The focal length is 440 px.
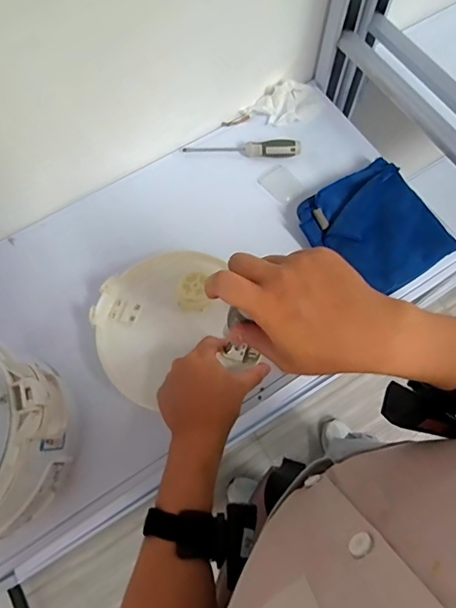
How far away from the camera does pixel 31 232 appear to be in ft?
2.251

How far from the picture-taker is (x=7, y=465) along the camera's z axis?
1.279ft

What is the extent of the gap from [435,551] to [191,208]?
0.591 meters

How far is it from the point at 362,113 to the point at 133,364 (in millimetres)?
781

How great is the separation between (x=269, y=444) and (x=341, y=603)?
1.286 metres

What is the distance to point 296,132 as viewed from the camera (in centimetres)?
71.4

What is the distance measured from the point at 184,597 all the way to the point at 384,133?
0.949m

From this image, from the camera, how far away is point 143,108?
72.4 cm

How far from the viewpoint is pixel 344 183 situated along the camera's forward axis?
2.108 feet

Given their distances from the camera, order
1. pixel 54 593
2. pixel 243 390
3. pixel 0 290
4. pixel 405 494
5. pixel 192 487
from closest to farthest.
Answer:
pixel 405 494 < pixel 192 487 < pixel 243 390 < pixel 0 290 < pixel 54 593

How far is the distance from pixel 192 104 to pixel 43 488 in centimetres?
60.2

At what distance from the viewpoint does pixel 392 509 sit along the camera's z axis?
30.3 centimetres

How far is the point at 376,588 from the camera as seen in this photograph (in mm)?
249

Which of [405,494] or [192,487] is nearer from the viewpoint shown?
[405,494]

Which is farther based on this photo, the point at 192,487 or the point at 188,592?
the point at 192,487

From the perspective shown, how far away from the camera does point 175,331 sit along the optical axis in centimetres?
58.4

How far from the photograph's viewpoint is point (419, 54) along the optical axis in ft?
2.136

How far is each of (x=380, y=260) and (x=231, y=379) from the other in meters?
0.290

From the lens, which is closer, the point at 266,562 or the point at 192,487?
the point at 266,562

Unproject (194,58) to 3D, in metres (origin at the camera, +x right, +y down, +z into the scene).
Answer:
(-0.054, -0.396, 0.687)

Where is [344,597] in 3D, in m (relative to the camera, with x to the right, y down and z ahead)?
(0.064, 0.160, 0.256)

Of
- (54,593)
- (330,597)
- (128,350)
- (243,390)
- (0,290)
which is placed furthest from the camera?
(54,593)

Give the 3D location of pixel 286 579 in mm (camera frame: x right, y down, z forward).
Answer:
(38, 177, 300)
